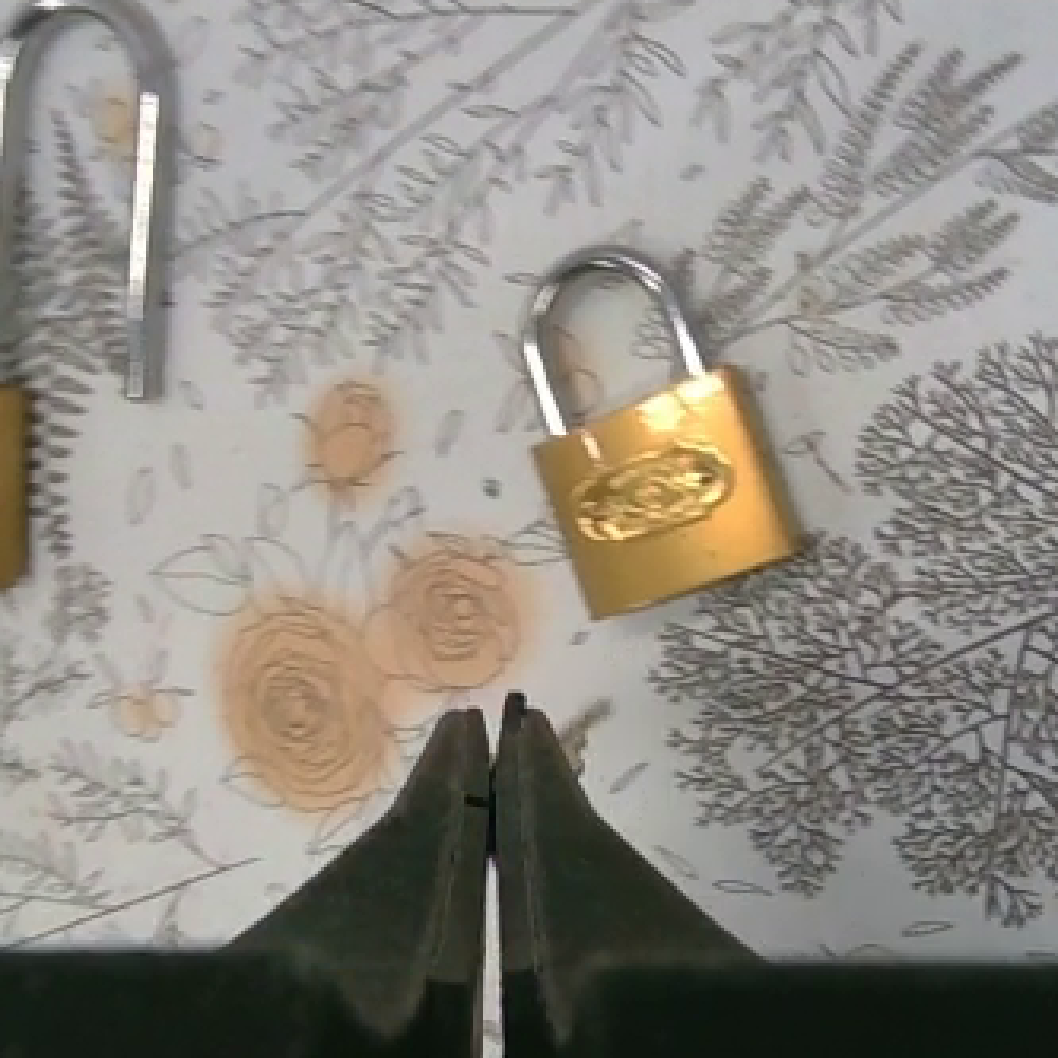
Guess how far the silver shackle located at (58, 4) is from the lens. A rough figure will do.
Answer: 0.25 m
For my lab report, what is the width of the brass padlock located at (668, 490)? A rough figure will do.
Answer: 0.04 m
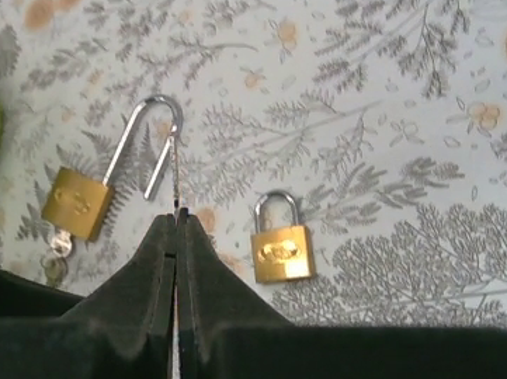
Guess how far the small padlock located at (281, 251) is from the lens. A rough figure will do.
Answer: 0.34 m
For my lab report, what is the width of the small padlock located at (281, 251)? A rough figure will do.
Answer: 0.04 m
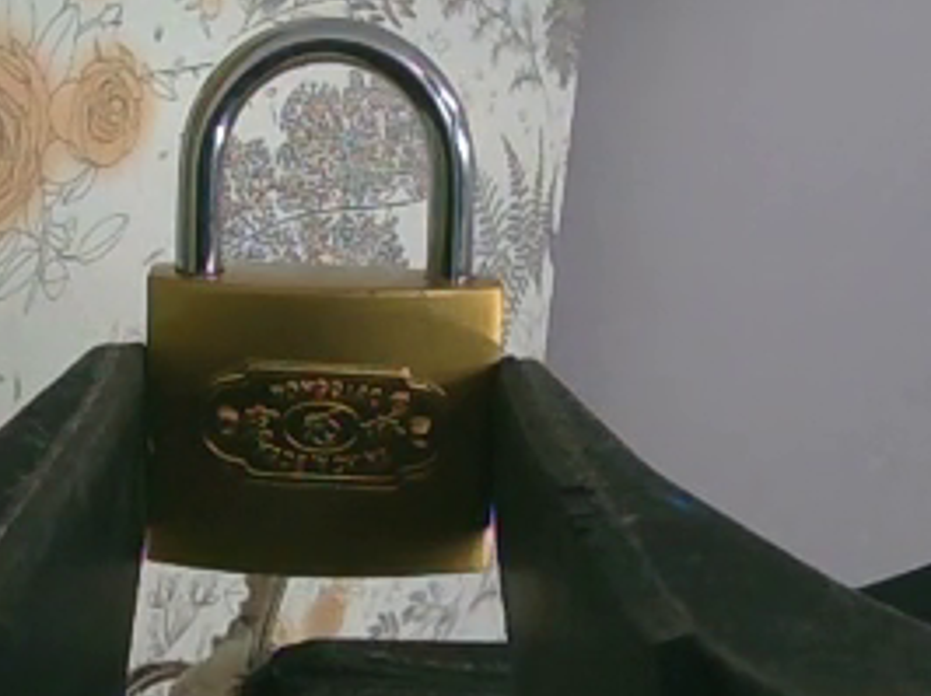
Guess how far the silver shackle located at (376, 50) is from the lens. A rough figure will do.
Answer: 0.14 m
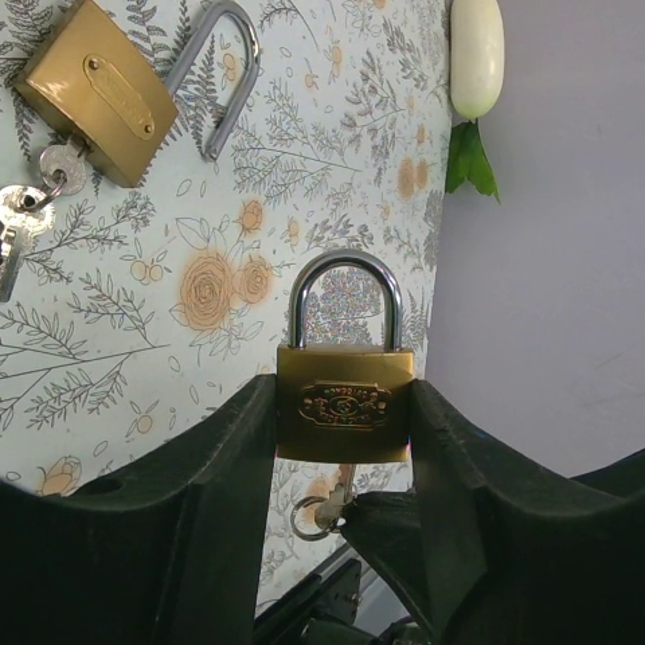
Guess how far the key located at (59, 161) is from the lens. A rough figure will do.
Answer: 0.20 m
